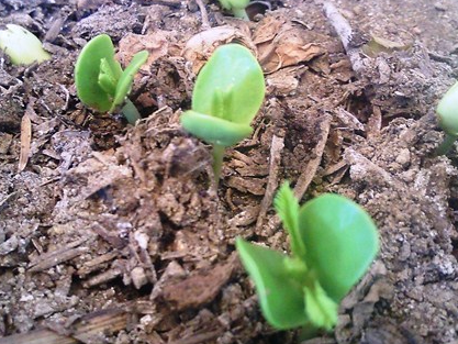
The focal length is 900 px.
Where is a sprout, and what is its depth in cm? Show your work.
Position in the image: (311, 259)
Endpoints: (269, 323), (352, 201)
Apparent size = sqrt((352 - 269)^2 + (323 - 201)^2) = 148 px
Actual size ≈ 2.6 cm
Depth = focal length * actual size / apparent size = 900 * 2.6 / 148 = 15.8 cm
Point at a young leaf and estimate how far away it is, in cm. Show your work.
Position in the image: (337, 242)
Endpoints: (328, 195), (346, 293)
Apparent size = sqrt((346 - 328)^2 + (293 - 195)^2) = 100 px
Actual size ≈ 1.8 cm
Depth = focal length * actual size / apparent size = 900 * 1.8 / 100 = 16.2 cm
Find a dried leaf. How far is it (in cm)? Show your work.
Position in the image: (197, 286)
Endpoints: (164, 300), (234, 269)
Apparent size = sqrt((234 - 164)^2 + (300 - 269)^2) = 77 px
Actual size ≈ 1.5 cm
Depth = focal length * actual size / apparent size = 900 * 1.5 / 77 = 17.5 cm
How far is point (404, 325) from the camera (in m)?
0.18
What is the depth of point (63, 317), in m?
0.18
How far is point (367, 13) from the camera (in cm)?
26.2
